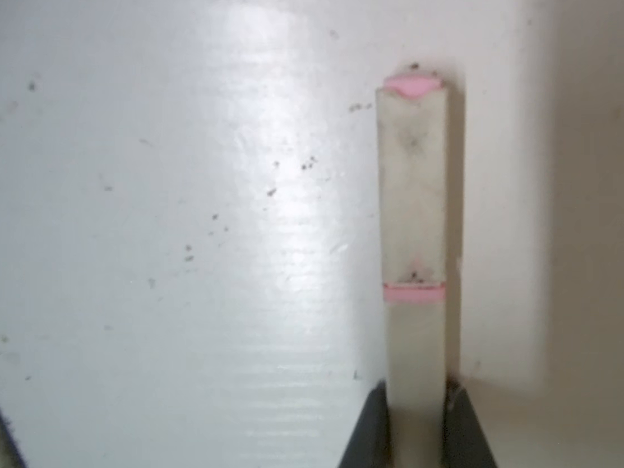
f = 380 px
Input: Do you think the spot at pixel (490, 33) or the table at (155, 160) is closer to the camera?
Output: The spot at pixel (490, 33).
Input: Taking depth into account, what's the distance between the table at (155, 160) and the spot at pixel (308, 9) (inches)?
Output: Approx. 1.8 inches.
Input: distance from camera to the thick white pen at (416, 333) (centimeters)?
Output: Approx. 8.0 centimeters.
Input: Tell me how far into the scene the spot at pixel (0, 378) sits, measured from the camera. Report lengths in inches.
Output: Approx. 5.1 inches.
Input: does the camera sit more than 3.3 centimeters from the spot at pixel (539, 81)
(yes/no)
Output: Yes.
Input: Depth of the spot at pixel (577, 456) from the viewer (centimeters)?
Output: Approx. 9.1 centimeters.
